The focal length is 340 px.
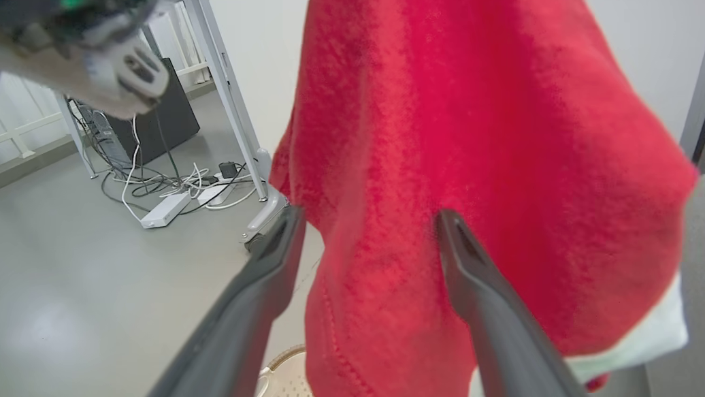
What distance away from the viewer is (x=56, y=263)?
115.4 cm

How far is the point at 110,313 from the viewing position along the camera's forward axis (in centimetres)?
87.7

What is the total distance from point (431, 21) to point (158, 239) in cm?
126.8

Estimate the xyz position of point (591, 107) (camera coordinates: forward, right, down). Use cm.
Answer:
(8.2, 6.2, -2.4)

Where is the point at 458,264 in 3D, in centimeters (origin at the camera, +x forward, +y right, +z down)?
(8.1, 2.6, 1.6)

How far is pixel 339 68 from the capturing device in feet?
0.345

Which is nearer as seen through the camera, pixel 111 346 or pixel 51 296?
pixel 111 346

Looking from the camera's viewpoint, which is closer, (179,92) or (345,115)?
(345,115)

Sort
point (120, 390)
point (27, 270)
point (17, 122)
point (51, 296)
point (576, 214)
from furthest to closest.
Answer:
point (17, 122), point (27, 270), point (51, 296), point (120, 390), point (576, 214)

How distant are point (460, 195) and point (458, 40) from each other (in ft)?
0.161

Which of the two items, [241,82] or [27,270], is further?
[27,270]

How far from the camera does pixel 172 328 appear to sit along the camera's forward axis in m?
0.787

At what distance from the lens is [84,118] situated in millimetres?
1821

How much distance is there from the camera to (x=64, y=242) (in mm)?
1271

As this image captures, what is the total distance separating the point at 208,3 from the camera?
0.789 meters

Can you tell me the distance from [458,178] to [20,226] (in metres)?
2.052

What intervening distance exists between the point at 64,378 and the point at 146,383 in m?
0.223

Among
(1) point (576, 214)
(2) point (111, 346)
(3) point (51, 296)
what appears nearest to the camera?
(1) point (576, 214)

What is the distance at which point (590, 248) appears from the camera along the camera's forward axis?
0.089 meters

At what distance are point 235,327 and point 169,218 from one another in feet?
4.408

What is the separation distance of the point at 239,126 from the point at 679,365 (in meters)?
1.170

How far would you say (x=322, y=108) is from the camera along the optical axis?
10.9 cm

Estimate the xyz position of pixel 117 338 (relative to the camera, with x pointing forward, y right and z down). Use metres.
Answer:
(0.797, -0.556, 0.332)
